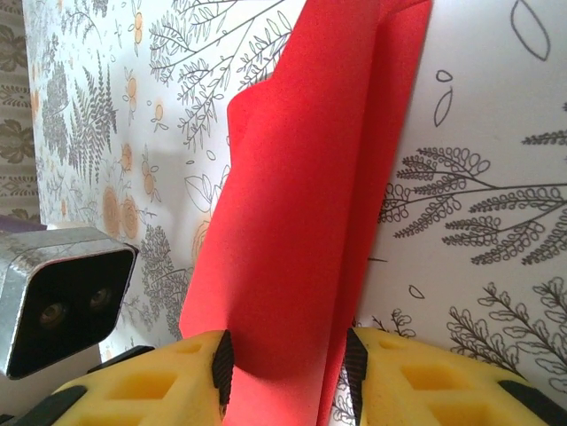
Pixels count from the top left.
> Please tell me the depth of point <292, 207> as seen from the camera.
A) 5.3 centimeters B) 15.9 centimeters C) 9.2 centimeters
C)
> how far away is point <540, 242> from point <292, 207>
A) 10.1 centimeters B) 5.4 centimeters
B)
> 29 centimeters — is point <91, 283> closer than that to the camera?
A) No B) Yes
B)
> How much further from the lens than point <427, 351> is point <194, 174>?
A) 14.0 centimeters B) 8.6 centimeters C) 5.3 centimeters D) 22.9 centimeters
B)
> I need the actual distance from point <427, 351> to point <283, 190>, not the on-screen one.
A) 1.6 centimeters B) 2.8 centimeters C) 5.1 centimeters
C)
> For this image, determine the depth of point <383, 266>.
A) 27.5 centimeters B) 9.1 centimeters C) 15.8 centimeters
B)
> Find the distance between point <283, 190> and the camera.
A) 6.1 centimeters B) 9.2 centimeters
B)
